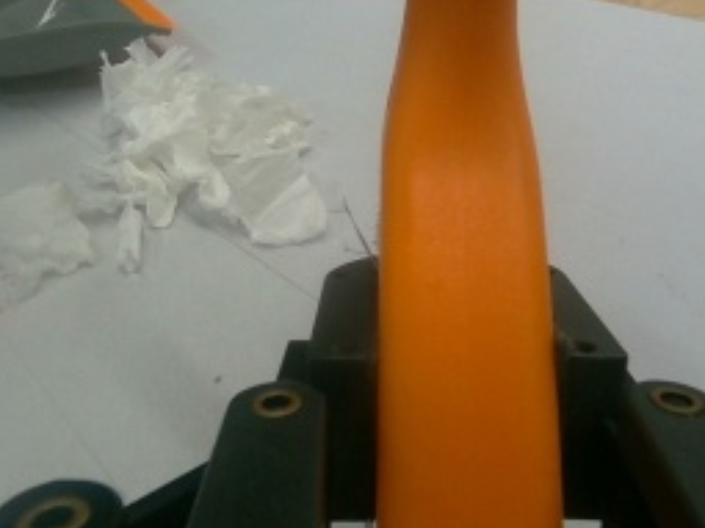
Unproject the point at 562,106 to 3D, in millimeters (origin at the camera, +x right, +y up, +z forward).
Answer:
(110, 83, 310)

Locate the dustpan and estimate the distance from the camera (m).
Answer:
(9, 17), 0.470 m

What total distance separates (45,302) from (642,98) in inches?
11.86

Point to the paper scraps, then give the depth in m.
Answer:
(175, 178), 0.285 m

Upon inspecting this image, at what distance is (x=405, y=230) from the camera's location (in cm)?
7.8

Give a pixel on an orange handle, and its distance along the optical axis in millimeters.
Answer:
(468,286), 75 millimeters

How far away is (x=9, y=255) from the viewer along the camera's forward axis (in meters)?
0.27

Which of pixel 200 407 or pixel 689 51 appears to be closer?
pixel 200 407

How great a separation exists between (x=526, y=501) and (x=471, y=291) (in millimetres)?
25

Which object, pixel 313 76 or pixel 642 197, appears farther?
pixel 313 76

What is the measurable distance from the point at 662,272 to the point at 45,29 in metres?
0.36

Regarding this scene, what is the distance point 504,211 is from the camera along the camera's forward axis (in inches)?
3.04

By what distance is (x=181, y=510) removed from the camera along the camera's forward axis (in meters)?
0.07

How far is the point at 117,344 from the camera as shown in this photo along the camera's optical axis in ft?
0.77

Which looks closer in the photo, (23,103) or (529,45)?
(529,45)

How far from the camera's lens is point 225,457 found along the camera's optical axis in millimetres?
63

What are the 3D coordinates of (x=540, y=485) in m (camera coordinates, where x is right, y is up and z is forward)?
(0.022, -0.025, 0.067)

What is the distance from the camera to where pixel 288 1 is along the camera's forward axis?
1.512 ft

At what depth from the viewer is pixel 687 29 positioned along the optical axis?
35.1 centimetres

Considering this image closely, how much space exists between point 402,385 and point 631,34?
360mm
